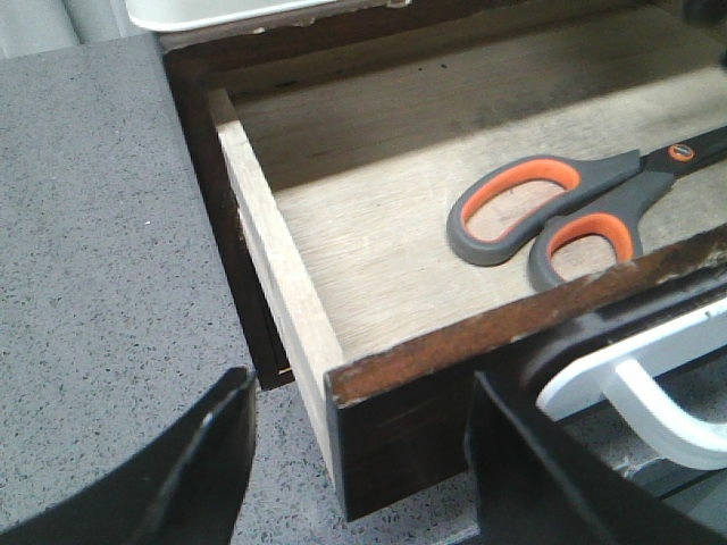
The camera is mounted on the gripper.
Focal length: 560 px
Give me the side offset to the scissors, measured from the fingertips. Should be 11.0 centimetres right.
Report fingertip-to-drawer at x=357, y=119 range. The gap is 19.2 centimetres.
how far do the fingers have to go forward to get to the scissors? 14.3 centimetres.
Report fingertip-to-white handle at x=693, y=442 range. It's 7.9 centimetres.
